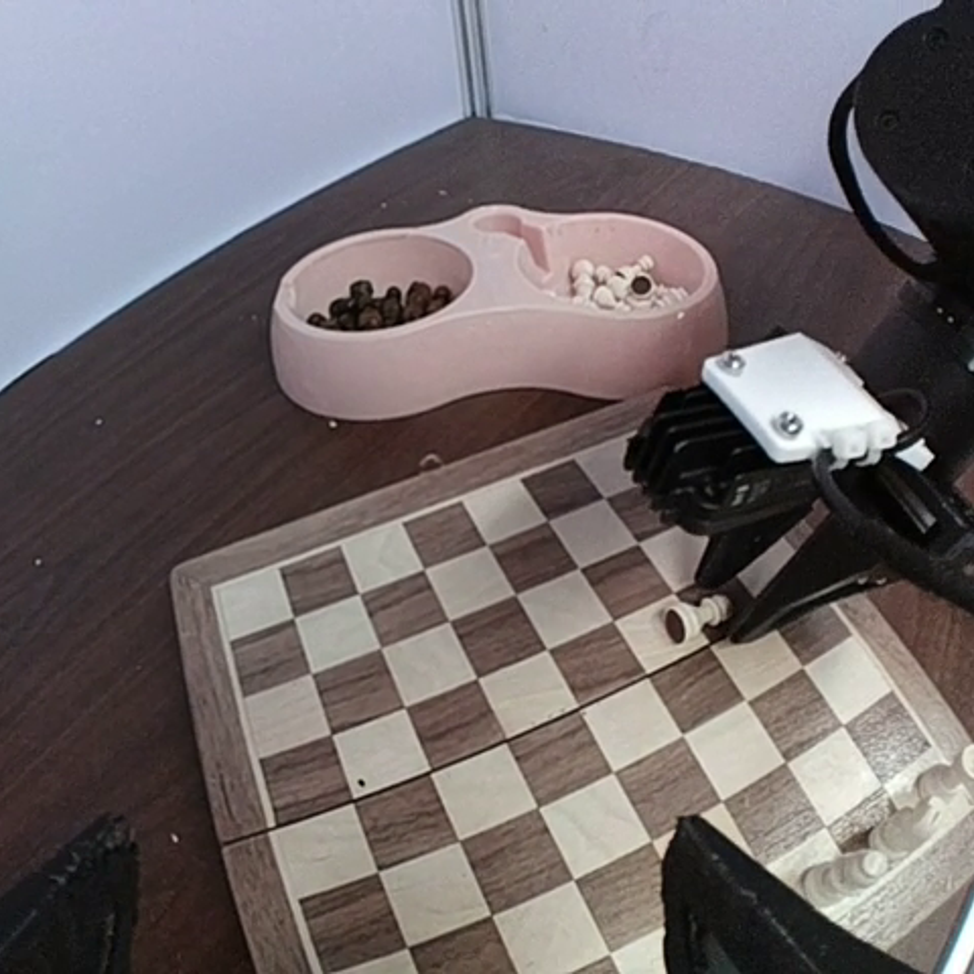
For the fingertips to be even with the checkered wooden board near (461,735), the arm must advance 12.7 cm.
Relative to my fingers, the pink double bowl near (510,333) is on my right.
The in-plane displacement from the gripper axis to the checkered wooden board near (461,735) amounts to 2.2 cm right and 9.3 cm down.
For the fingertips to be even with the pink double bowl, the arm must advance 33.1 cm.
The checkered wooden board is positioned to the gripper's right.
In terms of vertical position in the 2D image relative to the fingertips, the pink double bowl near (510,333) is further up.
